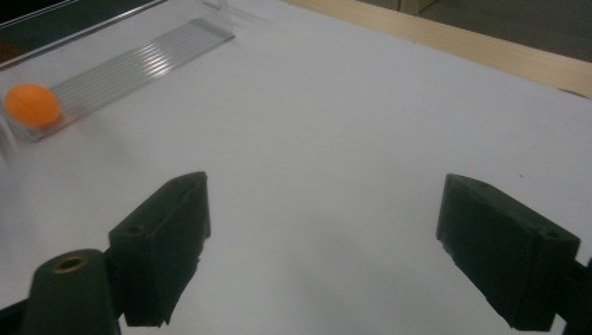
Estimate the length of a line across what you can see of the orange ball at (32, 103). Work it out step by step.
True span ≈ 3.8 cm
Endpoints: (32, 85), (32, 126)
Span in pixels = 126 - 85 = 41 px
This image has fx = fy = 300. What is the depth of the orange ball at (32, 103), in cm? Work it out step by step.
Depth = focal length * true span / span in pixels = 300 * 3.8 / 41 = 27.8 cm
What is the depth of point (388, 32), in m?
0.395
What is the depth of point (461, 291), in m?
0.174
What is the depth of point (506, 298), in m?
0.074
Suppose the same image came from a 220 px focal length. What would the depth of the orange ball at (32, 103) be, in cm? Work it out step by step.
Depth = focal length * true span / span in pixels = 220 * 3.8 / 41 = 20.4 cm
